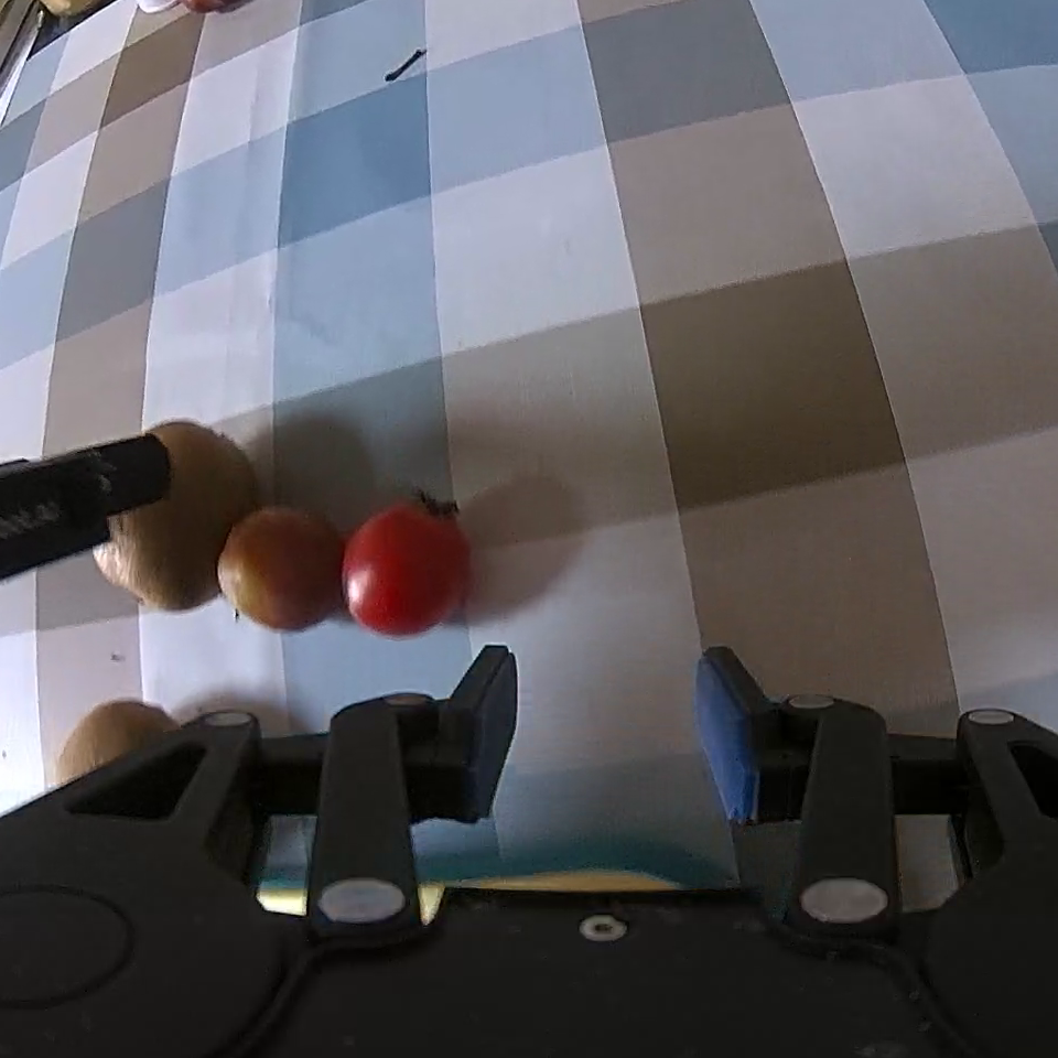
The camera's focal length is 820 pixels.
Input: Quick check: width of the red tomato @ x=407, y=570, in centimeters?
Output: 3.5 cm
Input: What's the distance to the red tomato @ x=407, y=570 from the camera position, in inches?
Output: 8.2 in
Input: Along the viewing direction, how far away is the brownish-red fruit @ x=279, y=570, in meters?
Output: 0.216 m
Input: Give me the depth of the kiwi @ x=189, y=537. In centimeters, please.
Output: 22.1 cm
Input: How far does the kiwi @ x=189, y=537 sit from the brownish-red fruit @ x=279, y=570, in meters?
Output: 0.034 m
